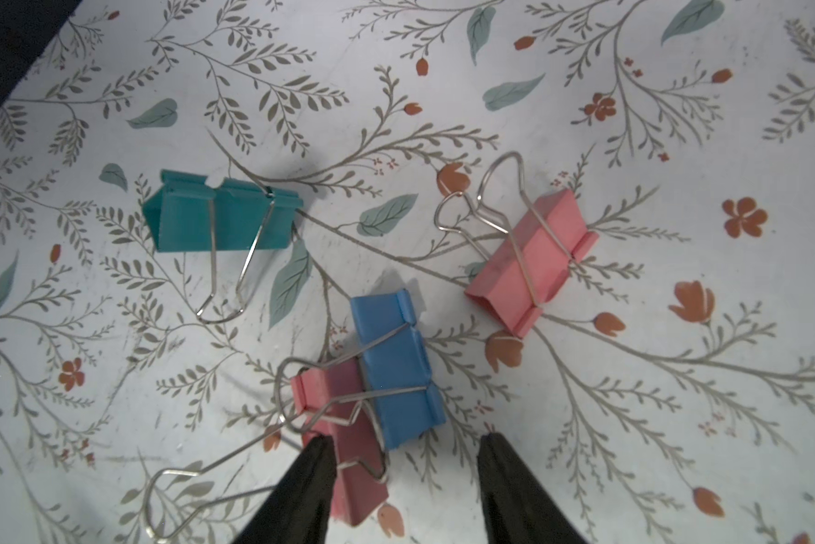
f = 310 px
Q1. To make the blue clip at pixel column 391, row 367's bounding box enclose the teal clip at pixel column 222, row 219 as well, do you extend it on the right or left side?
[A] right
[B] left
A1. B

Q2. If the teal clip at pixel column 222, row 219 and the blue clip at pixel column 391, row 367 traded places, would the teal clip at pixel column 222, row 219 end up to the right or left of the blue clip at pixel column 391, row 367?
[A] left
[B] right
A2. B

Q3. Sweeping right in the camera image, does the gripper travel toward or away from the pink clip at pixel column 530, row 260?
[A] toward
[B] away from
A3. A

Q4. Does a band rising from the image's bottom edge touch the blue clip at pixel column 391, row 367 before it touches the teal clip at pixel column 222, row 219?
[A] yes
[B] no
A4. A

